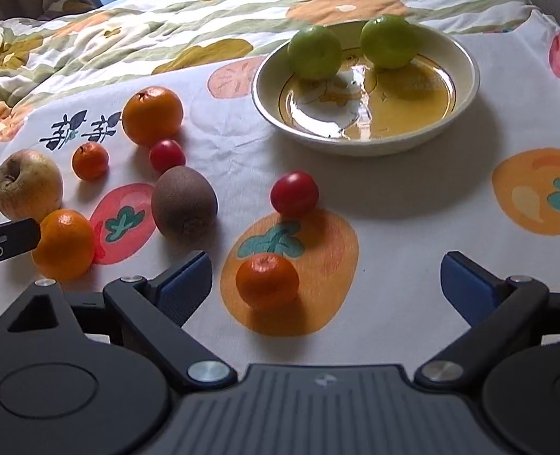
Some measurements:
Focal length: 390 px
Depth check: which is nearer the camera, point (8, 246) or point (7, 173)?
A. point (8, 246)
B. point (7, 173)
A
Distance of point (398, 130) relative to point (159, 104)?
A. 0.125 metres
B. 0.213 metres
B
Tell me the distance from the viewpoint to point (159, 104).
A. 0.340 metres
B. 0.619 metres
A
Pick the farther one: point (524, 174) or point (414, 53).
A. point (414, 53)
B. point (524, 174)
A
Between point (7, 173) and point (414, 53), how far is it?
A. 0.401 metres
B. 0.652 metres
A
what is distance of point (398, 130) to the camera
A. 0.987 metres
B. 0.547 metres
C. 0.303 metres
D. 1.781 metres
C
